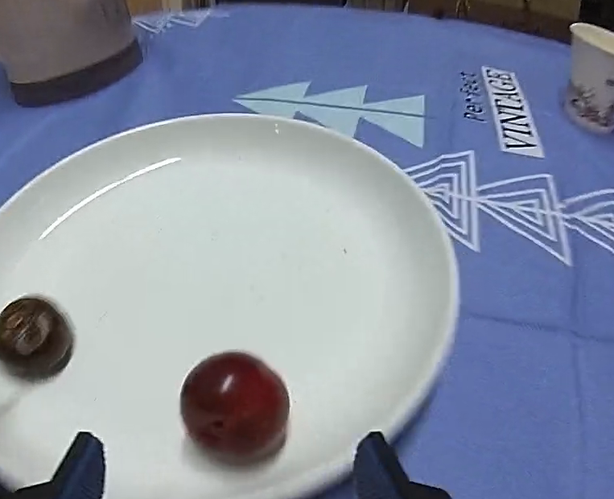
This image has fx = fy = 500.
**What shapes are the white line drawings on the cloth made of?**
They are made of nested triangles drawn in white lines.

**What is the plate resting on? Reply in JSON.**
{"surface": "tablecloth", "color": "blue"}

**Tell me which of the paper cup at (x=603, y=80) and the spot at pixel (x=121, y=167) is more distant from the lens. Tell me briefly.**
The paper cup at (x=603, y=80) is more distant.

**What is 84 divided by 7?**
It's 12.

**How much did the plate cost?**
I can't tell the plate's price from a photo.

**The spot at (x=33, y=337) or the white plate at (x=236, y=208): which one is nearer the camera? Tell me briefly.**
The spot at (x=33, y=337) is closest.

